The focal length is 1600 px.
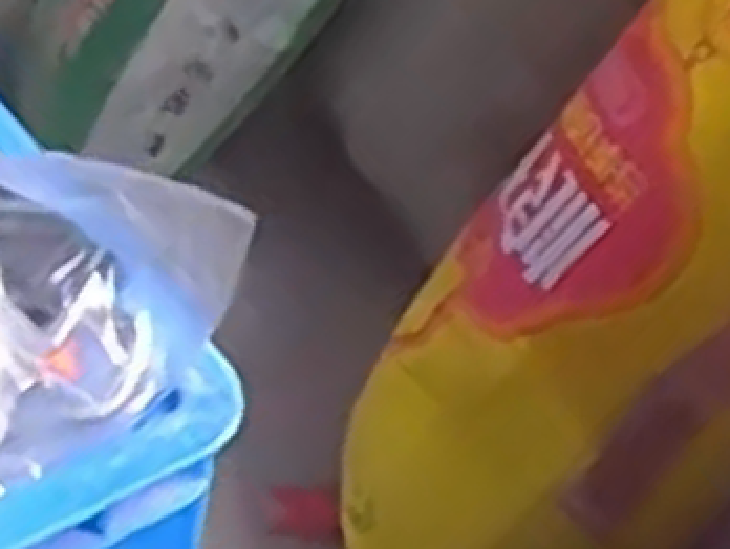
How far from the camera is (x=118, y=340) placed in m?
0.654

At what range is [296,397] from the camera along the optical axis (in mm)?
1466

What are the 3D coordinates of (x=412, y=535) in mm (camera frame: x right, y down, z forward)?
(31, 175, 1095)

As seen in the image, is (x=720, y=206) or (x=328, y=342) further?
(x=328, y=342)

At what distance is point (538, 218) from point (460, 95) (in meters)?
0.314

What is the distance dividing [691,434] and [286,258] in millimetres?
500

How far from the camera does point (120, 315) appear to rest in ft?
2.156

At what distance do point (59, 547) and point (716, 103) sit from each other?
0.509m

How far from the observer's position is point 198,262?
2.111 ft

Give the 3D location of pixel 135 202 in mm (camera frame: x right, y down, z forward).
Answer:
(-96, -30, 665)

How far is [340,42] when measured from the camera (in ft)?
4.363

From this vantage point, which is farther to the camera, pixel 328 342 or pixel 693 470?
pixel 328 342

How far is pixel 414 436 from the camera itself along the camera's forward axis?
3.646ft

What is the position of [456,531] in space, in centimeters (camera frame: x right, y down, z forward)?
(6.0, 16.8, 107.3)

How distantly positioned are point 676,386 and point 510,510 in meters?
0.134

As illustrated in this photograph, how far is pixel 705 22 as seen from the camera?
0.950m

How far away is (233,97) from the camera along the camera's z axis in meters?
1.324

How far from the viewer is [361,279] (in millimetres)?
1433

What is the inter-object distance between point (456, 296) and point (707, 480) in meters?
0.200

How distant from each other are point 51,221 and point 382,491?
1.675ft
